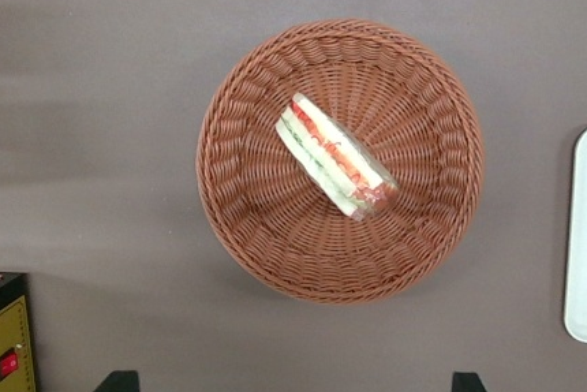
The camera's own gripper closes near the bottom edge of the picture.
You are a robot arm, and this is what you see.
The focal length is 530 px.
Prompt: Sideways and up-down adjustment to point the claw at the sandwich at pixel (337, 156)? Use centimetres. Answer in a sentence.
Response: In the wrist camera view, aligning the jaws with the sandwich at pixel (337, 156) takes a move of 1.2 centimeters right and 4.7 centimeters up.

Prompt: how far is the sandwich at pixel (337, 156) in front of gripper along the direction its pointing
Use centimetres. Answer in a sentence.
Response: Along the tool axis, the sandwich at pixel (337, 156) sits beyond the tool tip by 34.2 centimeters.

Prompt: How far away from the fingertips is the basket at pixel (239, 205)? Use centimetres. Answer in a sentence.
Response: The Euclidean distance from the gripper fingertips to the basket at pixel (239, 205) is 43.3 centimeters.

